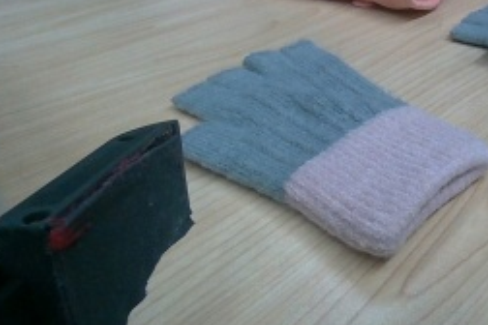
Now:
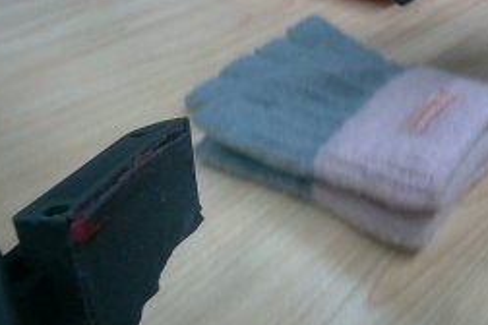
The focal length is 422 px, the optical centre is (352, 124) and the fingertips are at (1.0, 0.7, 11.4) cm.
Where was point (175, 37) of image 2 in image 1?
[203, 37]
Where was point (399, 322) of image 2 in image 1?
out of view
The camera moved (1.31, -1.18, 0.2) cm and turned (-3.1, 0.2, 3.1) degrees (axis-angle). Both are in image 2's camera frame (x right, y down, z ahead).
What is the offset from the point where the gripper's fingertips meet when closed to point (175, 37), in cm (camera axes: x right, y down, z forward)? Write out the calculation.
Match in image 1: (203, 37)
Lens distortion: small
Without the rotation = (203, 37) rotated by (3.1, -0.2, -3.1) degrees = (194, 21)
Disparity in x = 194 - 175 = 19 px
Pixels from centre = 194 - 352 = -158 px
Depth = (focal length * move right - pixels from centre * move ahead) / disparity = (422 * 1.31 - (-158) * 0.2) / 19 = (552.82 - (-31.6)) / 19 = 584.42 / 19 = 30.8 cm
Right of the camera = (x - centre x) * depth / focal length = (175 - 352) * 30.8 / 422 = -12.9 cm
Down from the camera = (y - centre y) * depth / focal length = (37 - 124) * 30.8 / 422 = -6.3 cm
From the fingertips = (right, down, depth) - fingertips = (-12.9, -6.3, 30.8) - (1.0, 0.7, 11.4) = (-13.9, -7.0, 19.4) cm
Is that point where the fingertips would close? no
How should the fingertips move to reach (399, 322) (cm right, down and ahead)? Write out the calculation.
Match in image 1: out of view, so can't triangulate
Depth ≈ 13.9 cm
Right of the camera = (x - centre x) * depth / focal length = (399 - 352) * 13.9 / 422 = 1.5 cm
Down from the camera = (y - centre y) * depth / focal length = (322 - 124) * 13.9 / 422 = 6.5 cm
From the fingertips = (right, down, depth) - fingertips = (1.5, 6.5, 13.9) - (1.0, 0.7, 11.4) = (0.5, 5.8, 2.5) cm
Is that point where the fingertips would close? no
